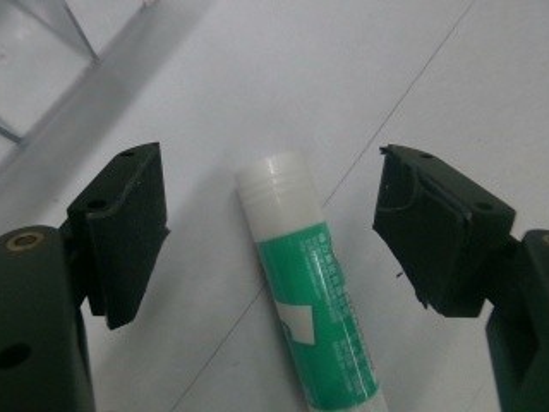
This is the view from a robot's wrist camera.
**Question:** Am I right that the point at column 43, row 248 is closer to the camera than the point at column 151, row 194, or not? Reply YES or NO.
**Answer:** YES

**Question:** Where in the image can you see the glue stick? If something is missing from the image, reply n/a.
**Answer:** column 316, row 301

